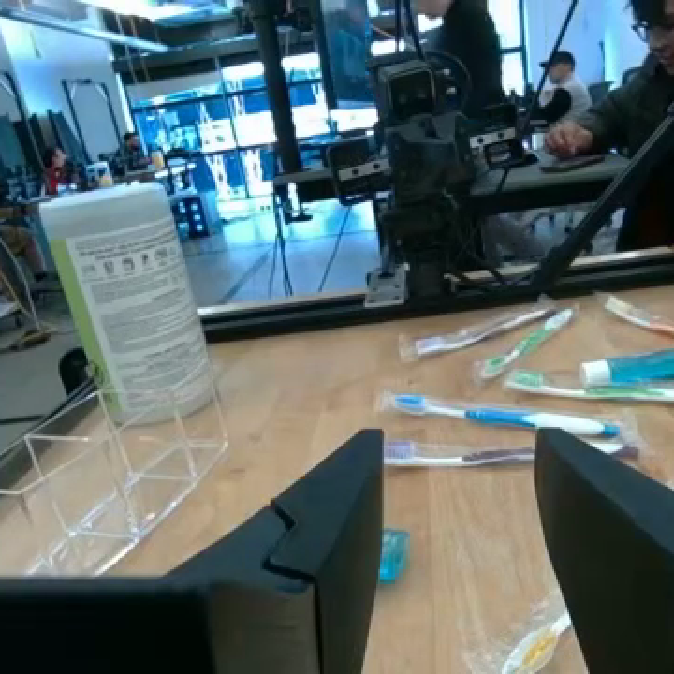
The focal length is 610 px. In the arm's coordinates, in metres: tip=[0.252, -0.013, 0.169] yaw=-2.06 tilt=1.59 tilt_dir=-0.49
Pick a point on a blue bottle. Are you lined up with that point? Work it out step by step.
Blue bottle: pixel (671, 364)
Where the gripper would land if lowered straight down: below the image
Offset right in the image ≈ 0.191 m
Offset up in the image ≈ 0.370 m
Image right, in the arm's axes = (cos(yaw), sin(yaw)) = (cos(-2.06), sin(-2.06)) = (-0.470, -0.883)
Image up, in the arm's axes = (-sin(yaw), cos(yaw)) = (0.883, -0.470)
Move = offset right × image right + offset up × image up = 0.191 × (-0.470, -0.883) + 0.370 × (0.883, -0.470) = (0.237, -0.343) m
Target = tip + move = (0.252, -0.013) + (0.237, -0.343) = (0.489, -0.356) m
Length of the move = √(0.237² + (-0.343)²) = 0.417 m
Lined up (within 0.02 m)? 0.417 ≥ 0.02, so no
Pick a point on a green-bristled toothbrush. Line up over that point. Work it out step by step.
Green-bristled toothbrush: pixel (534, 382)
Where the gripper would land if lowered straight down: below the image
Offset right in the image ≈ 0.081 m
Offset up in the image ≈ 0.388 m
Image right, in the arm's axes = (cos(yaw), sin(yaw)) = (cos(-2.06), sin(-2.06)) = (-0.470, -0.883)
Image up, in the arm's axes = (-sin(yaw), cos(yaw)) = (0.883, -0.470)
Move = offset right × image right + offset up × image up = 0.081 × (-0.470, -0.883) + 0.388 × (0.883, -0.470) = (0.305, -0.254) m
Target = tip + move = (0.252, -0.013) + (0.305, -0.254) = (0.557, -0.267) m
Length of the move = √(0.305² + (-0.254)²) = 0.397 m
Already lined up (within 0.02 m)? 0.397 ≥ 0.02, so no
